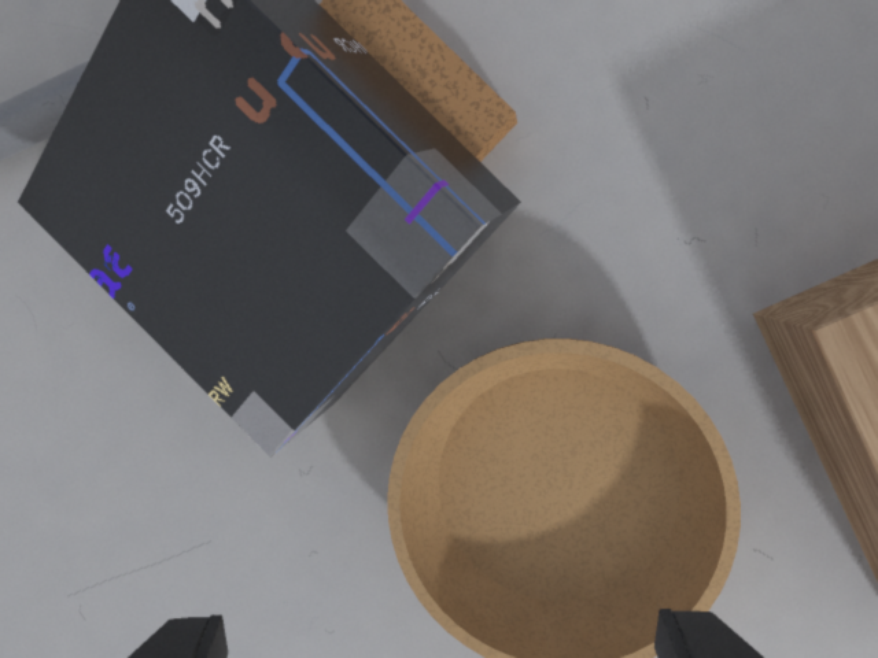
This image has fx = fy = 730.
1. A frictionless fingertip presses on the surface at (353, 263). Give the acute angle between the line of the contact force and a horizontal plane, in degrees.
73 degrees.
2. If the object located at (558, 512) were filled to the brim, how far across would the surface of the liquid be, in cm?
7.6 cm.
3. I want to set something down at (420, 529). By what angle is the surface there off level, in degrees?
71 degrees.
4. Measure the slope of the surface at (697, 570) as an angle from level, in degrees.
76 degrees.
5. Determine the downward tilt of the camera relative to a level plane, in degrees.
80 degrees.
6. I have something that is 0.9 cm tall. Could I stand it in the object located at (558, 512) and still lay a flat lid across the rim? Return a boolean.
True
